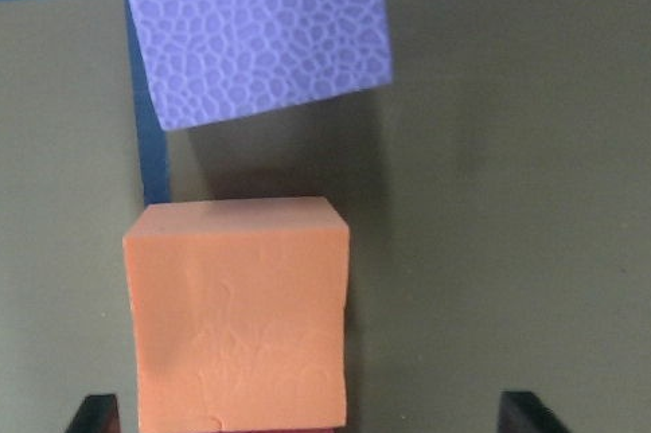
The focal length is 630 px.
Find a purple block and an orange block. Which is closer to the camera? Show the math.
Purple block: pixel (256, 23), depth ~ 15.0 cm
Orange block: pixel (238, 281), depth ~ 17.3 cm
Compare the depths: 15.0 < 17.3
Closer: purple block
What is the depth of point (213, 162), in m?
0.22
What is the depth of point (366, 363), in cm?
24.1
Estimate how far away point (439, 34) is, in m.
0.21
